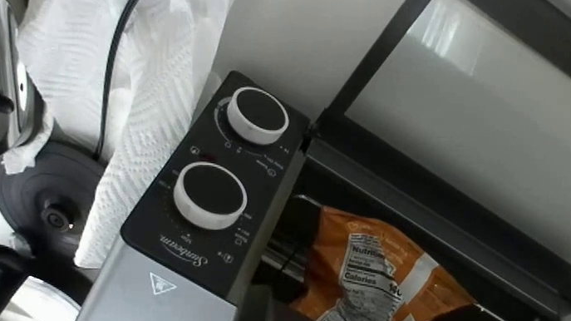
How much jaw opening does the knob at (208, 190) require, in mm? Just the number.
42
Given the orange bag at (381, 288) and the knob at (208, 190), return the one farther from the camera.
orange bag
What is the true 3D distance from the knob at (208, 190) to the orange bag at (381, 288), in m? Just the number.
0.139
